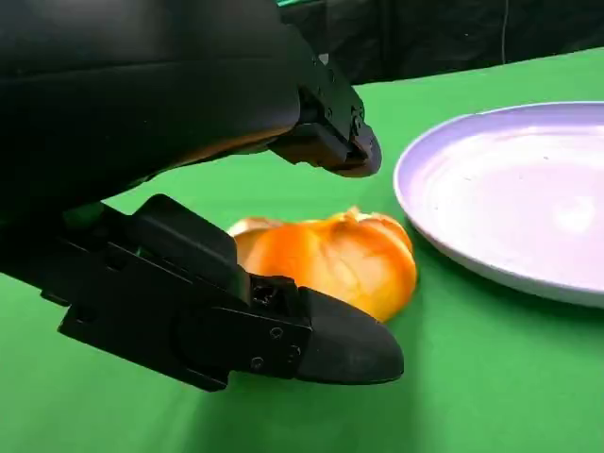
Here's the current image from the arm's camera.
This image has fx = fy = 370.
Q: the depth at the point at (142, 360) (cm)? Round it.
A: 8 cm.
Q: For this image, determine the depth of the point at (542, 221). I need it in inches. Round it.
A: 8 in.
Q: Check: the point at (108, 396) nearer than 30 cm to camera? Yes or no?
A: Yes.
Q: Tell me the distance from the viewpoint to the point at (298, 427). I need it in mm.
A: 137 mm.
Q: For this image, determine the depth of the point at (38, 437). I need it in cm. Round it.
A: 16 cm.
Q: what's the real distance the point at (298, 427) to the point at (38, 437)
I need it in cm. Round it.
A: 11 cm.
